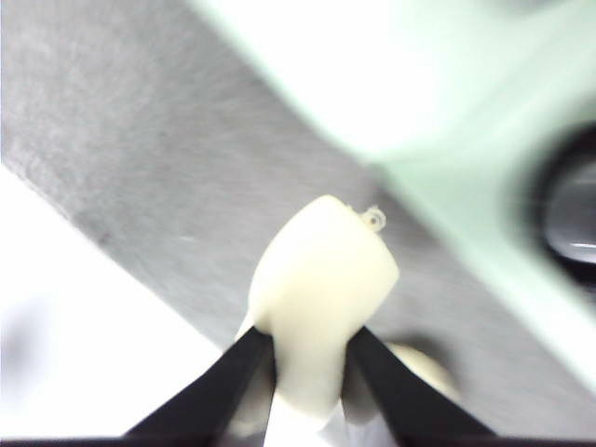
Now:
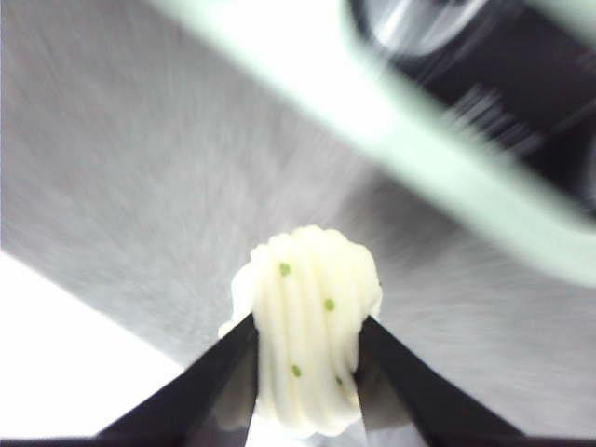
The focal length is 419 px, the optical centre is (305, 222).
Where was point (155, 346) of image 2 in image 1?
hidden
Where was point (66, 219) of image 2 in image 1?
[194, 254]
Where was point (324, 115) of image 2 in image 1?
[492, 268]
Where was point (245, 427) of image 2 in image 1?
on the gripper
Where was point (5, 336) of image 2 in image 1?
[124, 338]
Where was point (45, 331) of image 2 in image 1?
[161, 341]
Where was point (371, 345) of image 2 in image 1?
on the gripper
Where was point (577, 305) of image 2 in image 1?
out of view
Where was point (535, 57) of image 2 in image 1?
out of view
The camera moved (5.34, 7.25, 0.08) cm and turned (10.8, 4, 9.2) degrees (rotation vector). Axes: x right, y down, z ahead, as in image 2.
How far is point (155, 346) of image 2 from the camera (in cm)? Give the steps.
In image 1: hidden, so can't triangulate
Estimated depth ≈ 22.4 cm
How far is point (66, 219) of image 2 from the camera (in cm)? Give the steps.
In image 1: (194, 254)
Lens distortion: small
Corrected for the turn = (194, 254) rotated by (-10.8, -4, -9.2) degrees = (171, 358)
Parallax in y = 358 - 219 = 139 px
Pixels from centre = 358 - 222 = 136 px
Depth = (focal length · move down - pixels from centre · move ahead) / parallax = (419 · 7.25 - 136 · 0.08) / 139 = (3037.75 - 10.88) / 139 = 3026.87 / 139 = 21.8 cm
